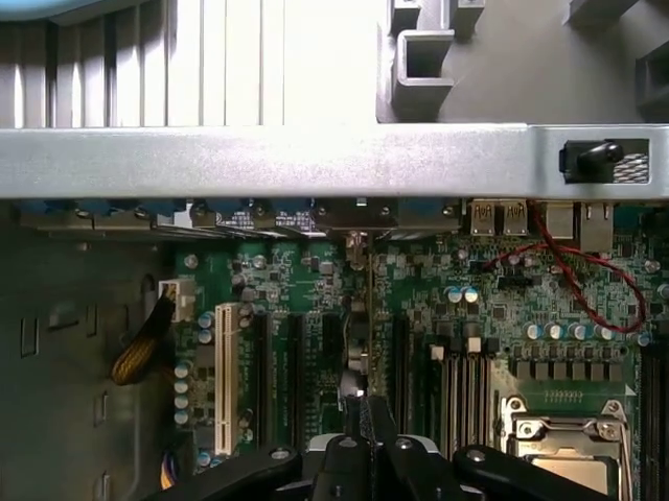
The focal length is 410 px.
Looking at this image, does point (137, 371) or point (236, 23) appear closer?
point (137, 371)

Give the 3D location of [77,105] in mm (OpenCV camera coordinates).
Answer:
(-168, -99, 268)

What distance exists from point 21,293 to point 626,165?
187mm

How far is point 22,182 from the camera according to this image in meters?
0.097

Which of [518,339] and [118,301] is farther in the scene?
[518,339]

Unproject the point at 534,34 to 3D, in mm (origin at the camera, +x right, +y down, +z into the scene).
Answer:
(125, -137, 253)

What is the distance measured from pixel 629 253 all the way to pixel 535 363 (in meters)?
0.085

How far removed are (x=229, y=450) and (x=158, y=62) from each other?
246 millimetres

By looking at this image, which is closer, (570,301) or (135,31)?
(570,301)

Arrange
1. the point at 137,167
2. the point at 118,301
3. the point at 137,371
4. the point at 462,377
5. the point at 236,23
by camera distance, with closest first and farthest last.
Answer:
1. the point at 137,167
2. the point at 137,371
3. the point at 118,301
4. the point at 462,377
5. the point at 236,23

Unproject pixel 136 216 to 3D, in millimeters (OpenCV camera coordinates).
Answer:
(-67, -13, 139)

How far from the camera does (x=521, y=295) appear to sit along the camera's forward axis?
0.240 metres

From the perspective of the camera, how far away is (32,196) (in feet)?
0.318

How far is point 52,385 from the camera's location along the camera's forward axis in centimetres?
16.0

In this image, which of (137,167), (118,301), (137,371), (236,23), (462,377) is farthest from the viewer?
(236,23)

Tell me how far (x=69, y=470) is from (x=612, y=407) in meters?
0.280

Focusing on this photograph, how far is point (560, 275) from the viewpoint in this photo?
0.239m

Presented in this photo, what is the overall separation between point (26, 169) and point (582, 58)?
0.293 meters

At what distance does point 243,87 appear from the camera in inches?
10.29

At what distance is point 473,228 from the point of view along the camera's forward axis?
226mm

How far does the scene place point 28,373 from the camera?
0.148 m

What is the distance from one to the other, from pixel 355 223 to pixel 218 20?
0.679 ft

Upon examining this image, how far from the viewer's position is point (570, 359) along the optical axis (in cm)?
23.8
